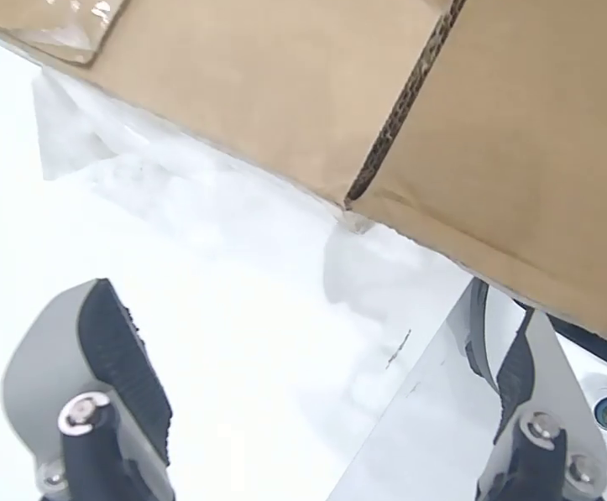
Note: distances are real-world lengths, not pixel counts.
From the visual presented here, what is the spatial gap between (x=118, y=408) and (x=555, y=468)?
0.090 metres

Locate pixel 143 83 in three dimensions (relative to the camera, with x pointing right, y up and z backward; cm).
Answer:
(-6.3, 6.6, -16.8)

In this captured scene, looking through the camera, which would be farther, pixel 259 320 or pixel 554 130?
pixel 259 320

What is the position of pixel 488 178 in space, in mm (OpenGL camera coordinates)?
(59, 23, -127)

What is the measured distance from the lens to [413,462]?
0.880 m

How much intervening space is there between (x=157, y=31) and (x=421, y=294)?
237mm

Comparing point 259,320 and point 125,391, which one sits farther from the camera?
point 259,320

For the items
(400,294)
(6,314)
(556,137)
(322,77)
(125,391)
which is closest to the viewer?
(125,391)

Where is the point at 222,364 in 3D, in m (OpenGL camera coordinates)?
(-0.069, -0.096, -0.334)

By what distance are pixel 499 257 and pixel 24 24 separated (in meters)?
0.204

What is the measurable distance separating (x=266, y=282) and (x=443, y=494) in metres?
0.843

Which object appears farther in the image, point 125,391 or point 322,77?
point 322,77

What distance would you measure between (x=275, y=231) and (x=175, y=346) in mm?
131

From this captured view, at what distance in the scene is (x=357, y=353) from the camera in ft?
1.032

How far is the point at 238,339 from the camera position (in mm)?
331

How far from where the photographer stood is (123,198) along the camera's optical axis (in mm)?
349

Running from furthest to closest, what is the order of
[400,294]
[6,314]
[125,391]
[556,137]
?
[6,314], [400,294], [556,137], [125,391]

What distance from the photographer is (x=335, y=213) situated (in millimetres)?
311

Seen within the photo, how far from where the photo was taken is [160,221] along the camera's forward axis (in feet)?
1.125

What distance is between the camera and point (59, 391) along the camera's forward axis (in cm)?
8.2

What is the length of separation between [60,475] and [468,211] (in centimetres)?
12.9

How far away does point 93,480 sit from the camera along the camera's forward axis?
68 mm

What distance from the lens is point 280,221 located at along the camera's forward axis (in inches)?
12.82
